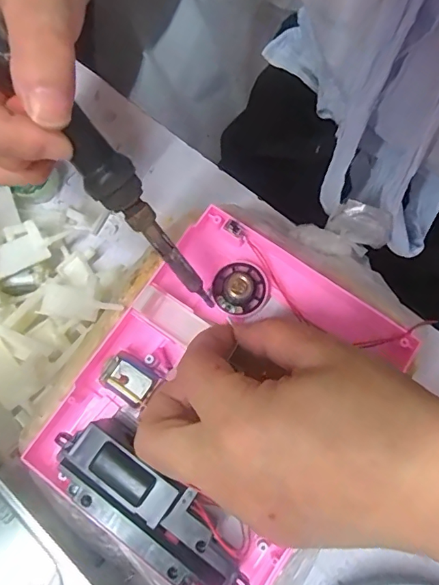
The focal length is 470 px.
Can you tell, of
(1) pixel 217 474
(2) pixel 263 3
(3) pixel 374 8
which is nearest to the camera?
(1) pixel 217 474

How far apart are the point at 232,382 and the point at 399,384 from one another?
6.0cm

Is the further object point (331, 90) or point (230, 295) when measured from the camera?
point (331, 90)

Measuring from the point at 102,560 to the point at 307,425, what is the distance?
0.167 metres

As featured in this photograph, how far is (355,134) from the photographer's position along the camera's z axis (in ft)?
0.830

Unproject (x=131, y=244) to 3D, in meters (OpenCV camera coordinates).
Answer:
(-0.056, -0.031, 0.299)

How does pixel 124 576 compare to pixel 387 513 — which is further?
pixel 124 576

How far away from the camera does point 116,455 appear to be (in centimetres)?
20.4

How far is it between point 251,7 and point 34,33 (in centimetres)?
56.6

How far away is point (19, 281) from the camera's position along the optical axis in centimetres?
28.1

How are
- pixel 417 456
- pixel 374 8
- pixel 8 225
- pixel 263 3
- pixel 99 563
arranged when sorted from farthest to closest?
pixel 263 3, pixel 8 225, pixel 99 563, pixel 374 8, pixel 417 456

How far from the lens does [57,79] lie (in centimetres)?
16.7

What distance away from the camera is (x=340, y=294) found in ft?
0.832

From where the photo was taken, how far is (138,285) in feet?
0.821

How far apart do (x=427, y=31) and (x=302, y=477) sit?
0.193 metres

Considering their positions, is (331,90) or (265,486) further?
(331,90)

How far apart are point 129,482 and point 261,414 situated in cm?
7.4

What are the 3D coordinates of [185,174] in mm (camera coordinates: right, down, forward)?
(-23, -79, 313)

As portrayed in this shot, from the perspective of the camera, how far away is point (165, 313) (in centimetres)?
24.8

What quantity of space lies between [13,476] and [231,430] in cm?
15.2

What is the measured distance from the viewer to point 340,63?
258mm

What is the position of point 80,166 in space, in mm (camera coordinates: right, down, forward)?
(-56, -51, 190)

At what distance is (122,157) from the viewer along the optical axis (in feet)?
0.644
